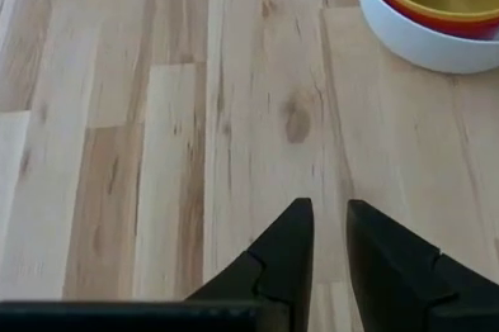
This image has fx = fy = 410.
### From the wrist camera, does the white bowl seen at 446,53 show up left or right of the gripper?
The answer is right.

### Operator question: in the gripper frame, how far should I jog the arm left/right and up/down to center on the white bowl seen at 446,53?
It's 0.087 m to the right and 0.026 m up in the gripper's frame.

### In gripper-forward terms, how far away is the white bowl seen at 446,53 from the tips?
0.172 m in the pointing direction.

